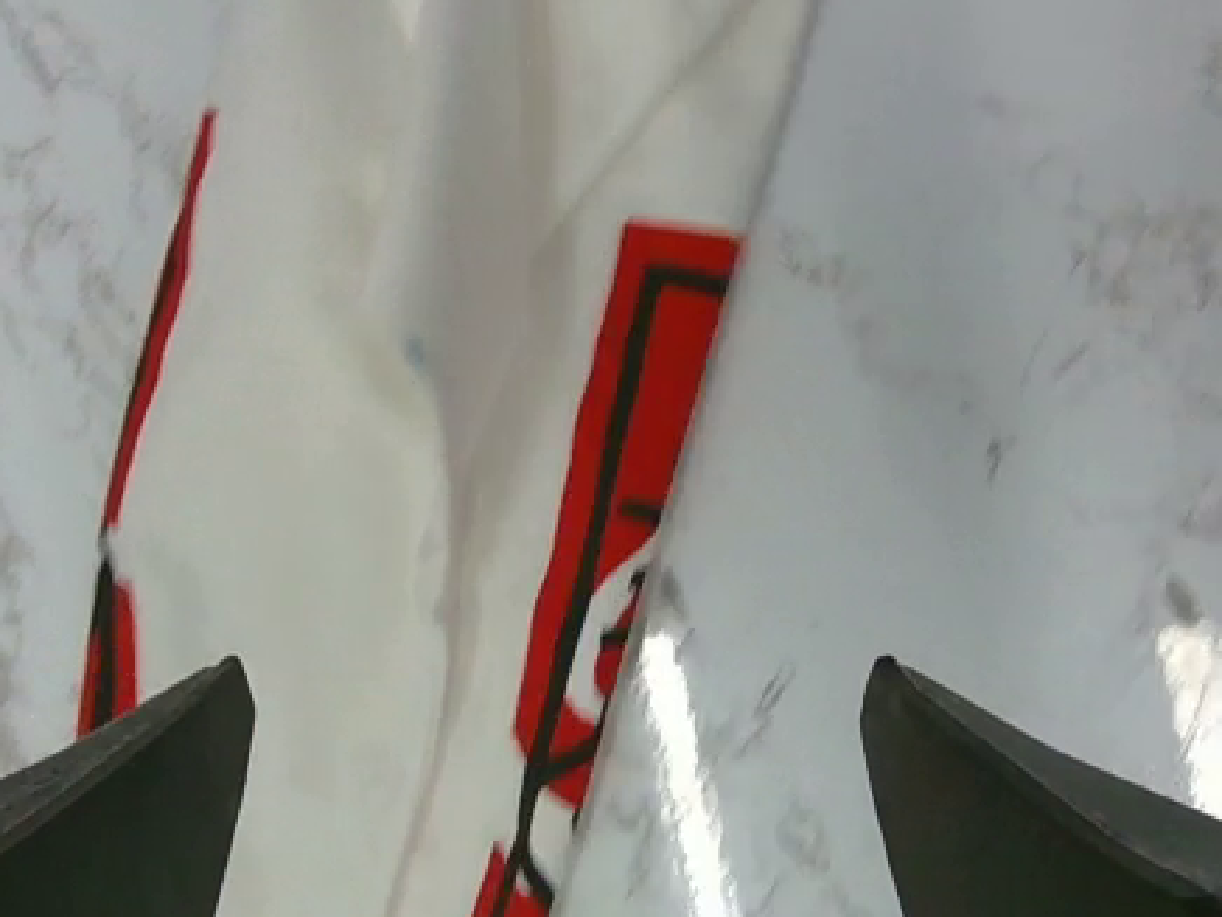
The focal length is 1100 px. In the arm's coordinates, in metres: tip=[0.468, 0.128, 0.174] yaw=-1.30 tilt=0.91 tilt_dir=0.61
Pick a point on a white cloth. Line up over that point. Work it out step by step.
White cloth: at (489, 63)
Where the gripper would land: (795, 600)
Offset right in the image ≈ -0.088 m
Offset up in the image ≈ 0.157 m
Image right, in the arm's axes = (cos(yaw), sin(yaw)) = (cos(-1.30), sin(-1.30)) = (0.267, -0.964)
Image up, in the arm's axes = (-sin(yaw), cos(yaw)) = (0.964, 0.267)
Move = offset right × image right + offset up × image up = -0.088 × (0.267, -0.964) + 0.157 × (0.964, 0.267) = (0.128, 0.127) m
Goal = tip + move = (0.468, 0.128) + (0.128, 0.127) = (0.596, 0.255) m
Distance to move = √(0.128² + 0.127²) = 0.180 m
Lined up already (within 0.02 m)? 0.180 ≥ 0.02, so no
